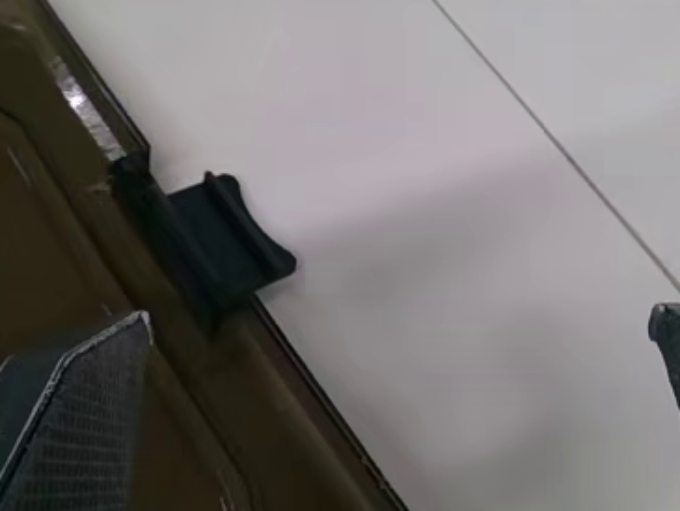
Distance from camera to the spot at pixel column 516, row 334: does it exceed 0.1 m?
Yes
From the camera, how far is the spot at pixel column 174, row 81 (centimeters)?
21.1 cm
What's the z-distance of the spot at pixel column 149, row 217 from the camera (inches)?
6.9 in
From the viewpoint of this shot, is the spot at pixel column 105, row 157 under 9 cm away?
No
